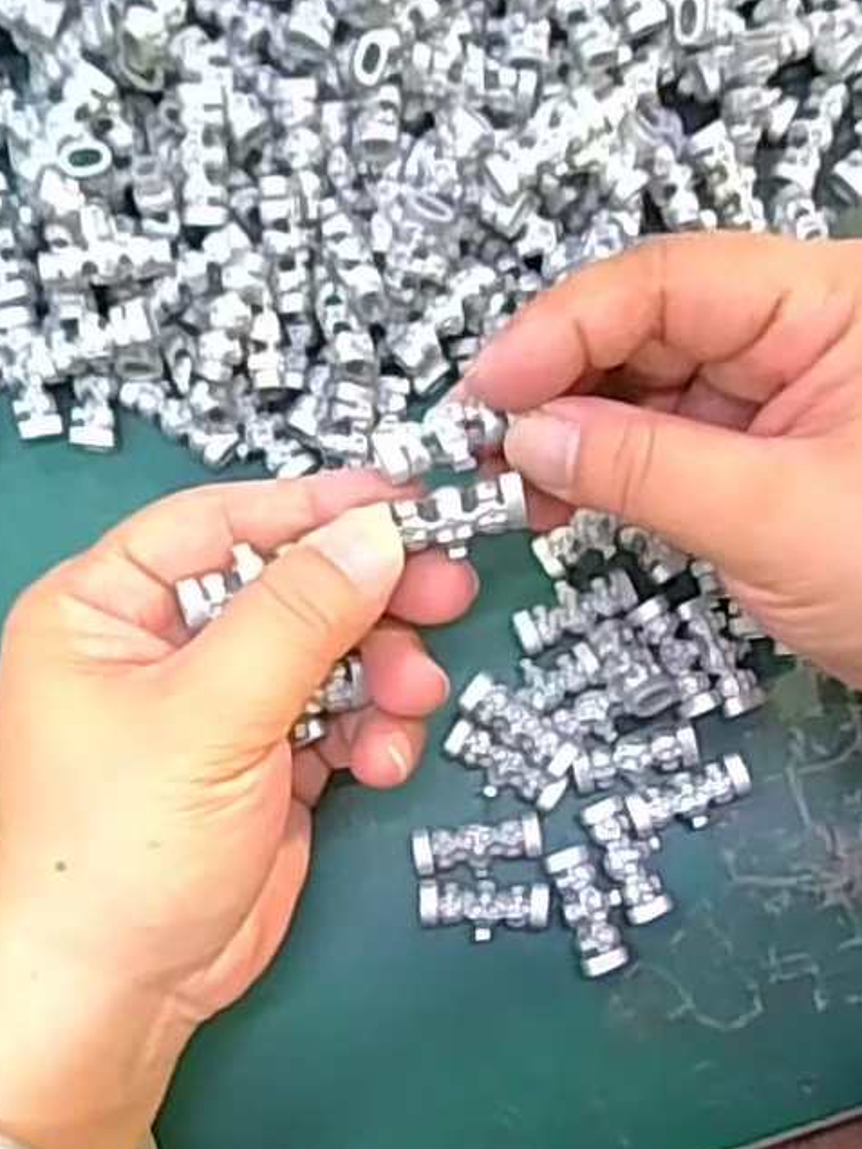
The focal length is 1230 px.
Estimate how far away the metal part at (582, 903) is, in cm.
28.8
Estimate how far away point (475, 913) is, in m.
0.282
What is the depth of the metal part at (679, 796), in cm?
29.0
